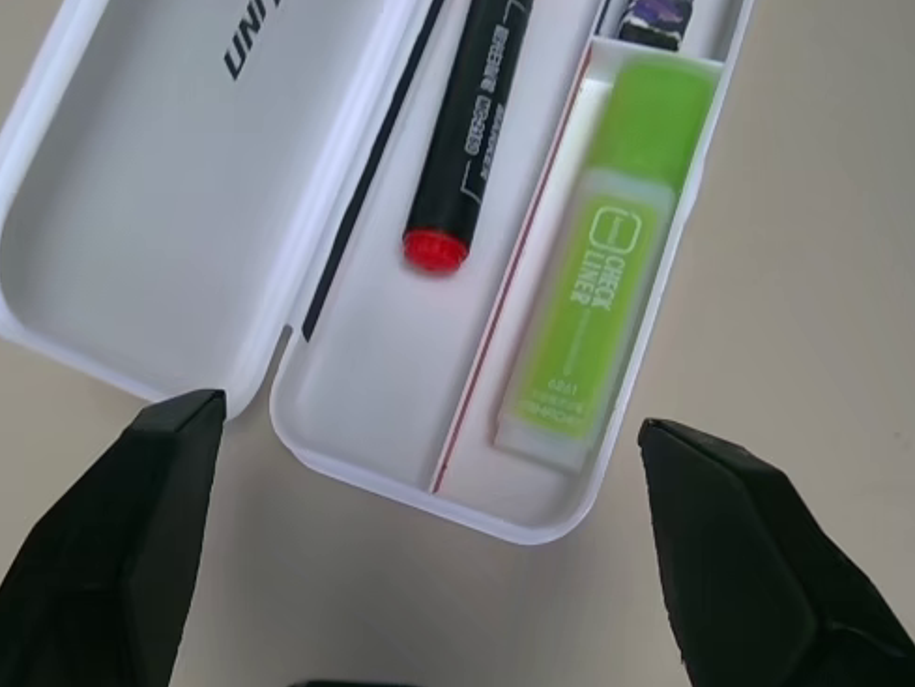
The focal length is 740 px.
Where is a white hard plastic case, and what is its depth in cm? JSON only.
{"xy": [182, 158], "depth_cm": 15.7}
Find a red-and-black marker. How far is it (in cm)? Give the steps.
Pixel: (461, 160)
Opposite edges: (443, 100), (505, 117)
Span in pixels = sqrt((505 - 443)^2 + (117 - 100)^2) = 64 px
Real span ≈ 1.8 cm
Depth = focal length * real span / span in pixels = 740 * 1.8 / 64 = 20.8 cm
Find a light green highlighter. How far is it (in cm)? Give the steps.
Pixel: (573, 360)
Opposite edges: (538, 458), (676, 60)
Span in pixels = sqrt((676 - 538)^2 + (458 - 60)^2) = 421 px
Real span ≈ 11.4 cm
Depth = focal length * real span / span in pixels = 740 * 11.4 / 421 = 20.0 cm
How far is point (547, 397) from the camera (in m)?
0.185
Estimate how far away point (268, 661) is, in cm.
18.8
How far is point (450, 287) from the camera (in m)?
0.201
